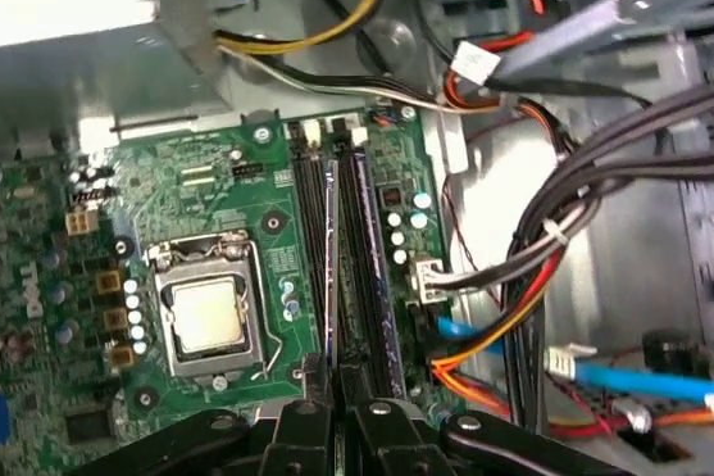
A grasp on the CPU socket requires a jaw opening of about 0.048 metres.
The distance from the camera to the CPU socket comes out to 0.244 metres.
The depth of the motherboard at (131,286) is 0.240 metres.
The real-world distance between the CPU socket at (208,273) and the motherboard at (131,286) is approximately 0.037 metres.
